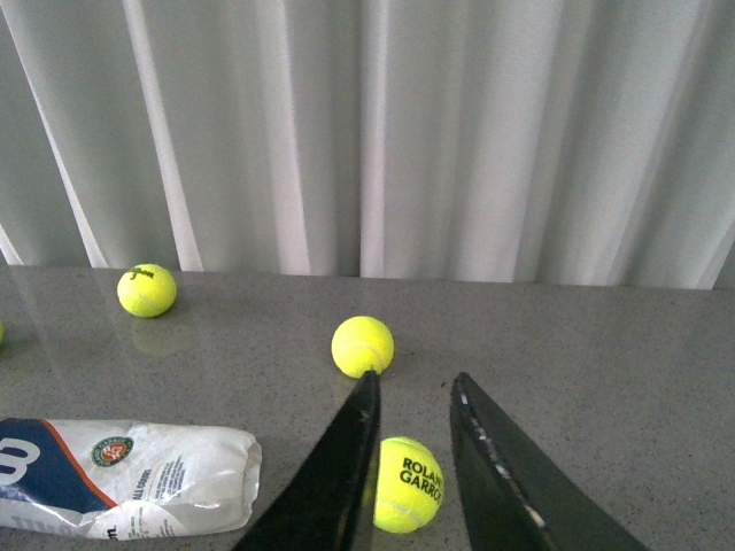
Query: I need the actual distance from the point at 415,169 to the point at 561,315, not the on-screen one. Reply in plain English.
Result: Roughly 28.6 cm.
Query: Could you estimate how far the point at 415,169 is from the camera? Reply in plain English.
Result: Approximately 62.7 cm.
Query: The point at 561,315 is how far from the camera? Reply in plain English.
Result: 63.3 cm.
Query: Camera-to-point at 233,100 range? Reply in plain English.
Result: Approximately 59.2 cm.
Query: How far is the point at 144,498 from me, looking through this camera? Reply in plain English.
Result: Approximately 31.8 cm.
Query: What distance separates the point at 247,501 from the camera? Reply in plain English.
Result: 35.8 cm or so.
Query: Along the viewing direction, how far away is the point at 198,525? Reply in plain English.
Result: 32.6 cm or so.
Query: Estimate the distance between the camera and the point at 459,297. Reply in plain English.
Result: I'd say 66.7 cm.
